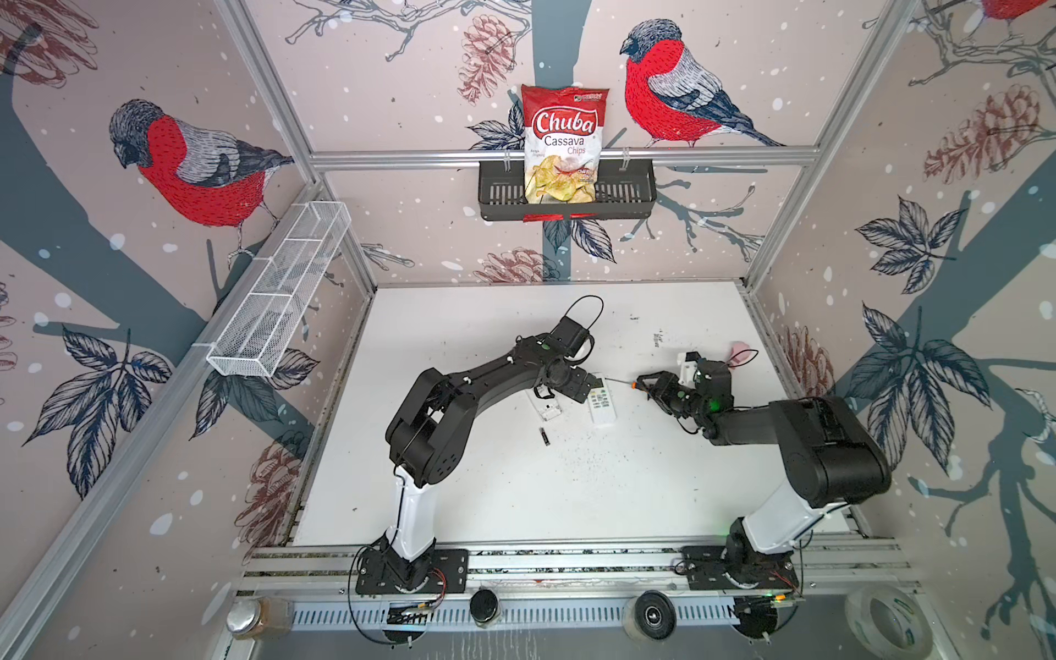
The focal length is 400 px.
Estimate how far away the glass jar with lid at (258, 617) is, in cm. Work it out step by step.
Edge pixels: (226, 617), (291, 617)
Physical span ≈ 11.1 cm
Apparent span = 291 - 226 = 65 px
Distance = focal length · physical span / apparent span = 400 · 11.1 / 65 = 68.3 cm
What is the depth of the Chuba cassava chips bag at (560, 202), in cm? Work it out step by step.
Edge pixels: (525, 202), (595, 202)
Physical span ≈ 16.1 cm
Apparent span = 595 - 525 = 70 px
Distance = focal length · physical span / apparent span = 400 · 16.1 / 70 = 92.0 cm
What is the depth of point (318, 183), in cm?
96.8
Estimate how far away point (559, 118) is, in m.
0.832
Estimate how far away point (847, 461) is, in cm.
47.8
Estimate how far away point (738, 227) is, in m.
1.130
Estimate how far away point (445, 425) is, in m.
0.507
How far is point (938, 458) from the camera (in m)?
0.684
